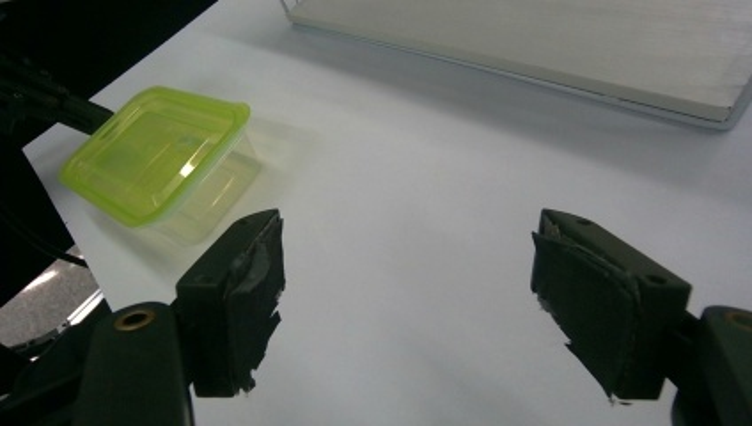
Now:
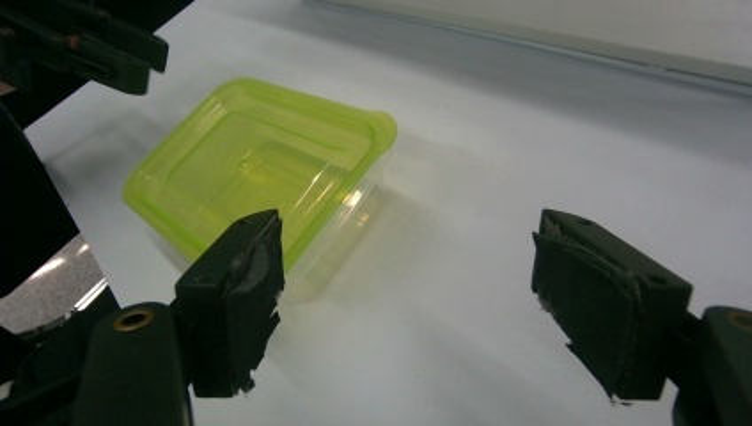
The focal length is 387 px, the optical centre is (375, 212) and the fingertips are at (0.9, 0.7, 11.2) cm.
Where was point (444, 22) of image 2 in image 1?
[424, 50]
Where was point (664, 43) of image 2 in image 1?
[619, 76]
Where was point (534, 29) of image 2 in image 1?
[505, 60]
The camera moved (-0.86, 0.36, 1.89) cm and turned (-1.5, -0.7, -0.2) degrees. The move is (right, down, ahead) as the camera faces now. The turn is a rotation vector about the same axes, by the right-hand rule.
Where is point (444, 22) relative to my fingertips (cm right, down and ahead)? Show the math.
In image 1: (424, 50)
Lens distortion: small
Corrected for the turn = (424, 50) rotated by (1.5, 0.7, 0.2) degrees = (430, 38)
Disparity in y = 38 - 22 = 16 px
Pixels from centre = 38 - 212 = -174 px
Depth = (focal length * move down - pixels from centre * move ahead) / disparity = (387 * 0.36 - (-174) * 1.89) / 16 = (139.32 - (-328.86)) / 16 = 468.18 / 16 = 29.3 cm
Right of the camera ~ 5.2 cm
Down from the camera ~ -14.5 cm
From the fingertips = (right, down, depth) - fingertips = (5.2, -14.5, 29.3) - (0.9, 0.7, 11.2) = (4.3, -15.2, 18.1) cm
Between the fingers? no
